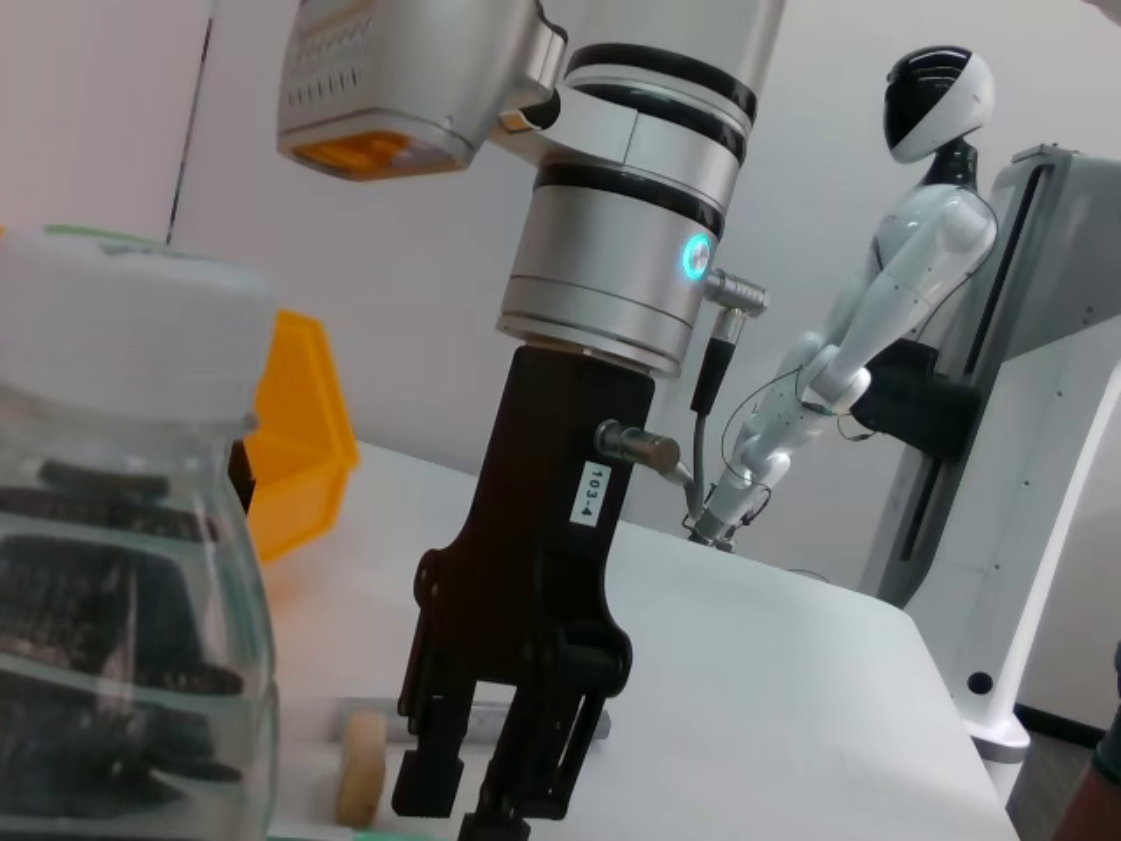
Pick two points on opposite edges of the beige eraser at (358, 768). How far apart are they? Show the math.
Physical size ≈ 1.4 cm
Opposite edges: (340, 767), (384, 771)
Size in pixels = √((384 − 340)² + (771 − 767)²) = 44 px
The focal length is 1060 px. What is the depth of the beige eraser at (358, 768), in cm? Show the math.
Distance from the camera = focal length × physical size ÷ size in pixels = 1060 × 1.4 ÷ 44 = 33.7 cm
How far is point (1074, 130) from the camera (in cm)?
233.9
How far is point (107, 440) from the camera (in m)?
0.122
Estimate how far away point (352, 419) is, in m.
0.830
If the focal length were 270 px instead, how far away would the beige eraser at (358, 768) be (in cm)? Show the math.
Distance from the camera = focal length × physical size ÷ size in pixels = 270 × 1.4 ÷ 44 = 8.6 cm
